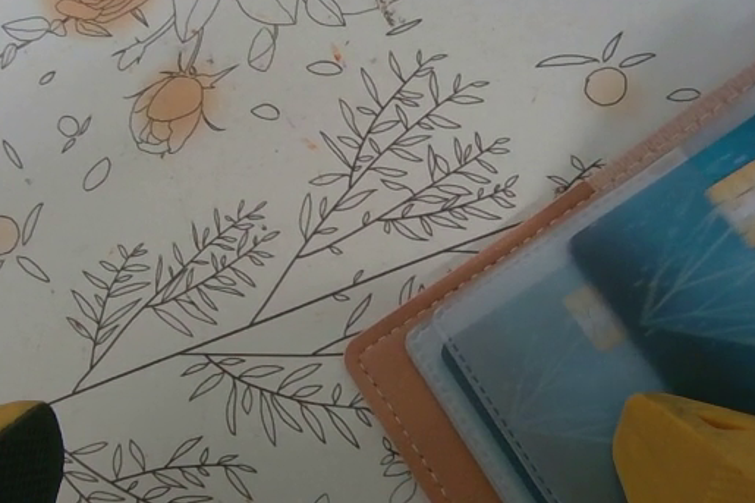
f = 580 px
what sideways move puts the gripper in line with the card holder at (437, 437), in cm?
It comes to 1.9 cm right.

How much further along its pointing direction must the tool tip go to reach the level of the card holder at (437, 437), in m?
Around 0.009 m to go.

